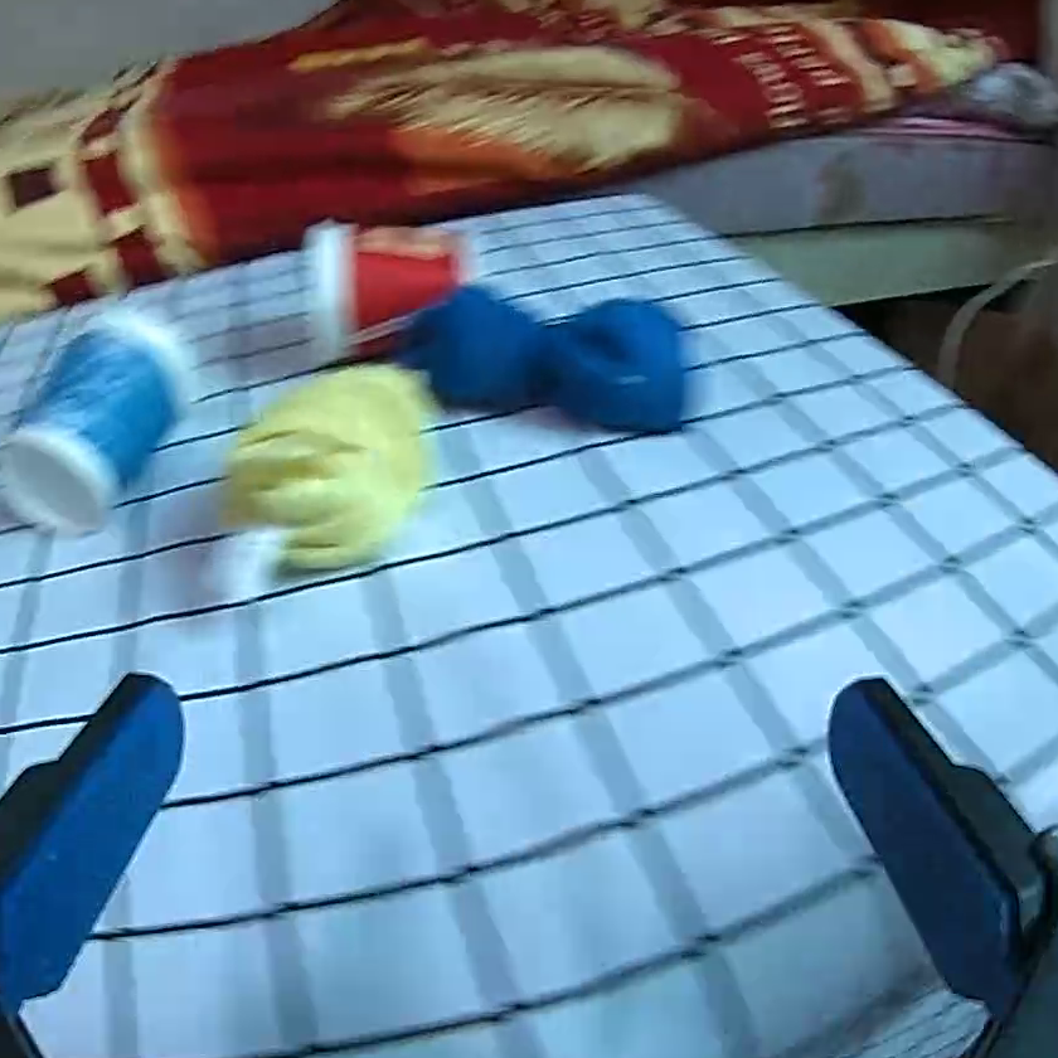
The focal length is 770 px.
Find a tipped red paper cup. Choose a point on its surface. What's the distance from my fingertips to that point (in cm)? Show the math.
Where the fingertips would meet: at (498, 663), depth ≈ 13.1 cm
Tipped red paper cup: at (389, 285), depth ≈ 35.3 cm
Ahead = object depth - fingertip depth = 35.3 - 13.1 = 22.2 cm
Right of the fingertips ≈ -5.1 cm
Down from the fingertips ≈ -11.7 cm
Distance = √(ahead² + right² + down²) = √(22.2² + (-5.1)² + (-11.7)²) = 25.6 cm
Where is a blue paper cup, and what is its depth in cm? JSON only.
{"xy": [93, 423], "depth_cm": 27.0}
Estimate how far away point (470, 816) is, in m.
0.182
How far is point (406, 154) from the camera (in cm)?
55.2
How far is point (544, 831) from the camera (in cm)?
17.7
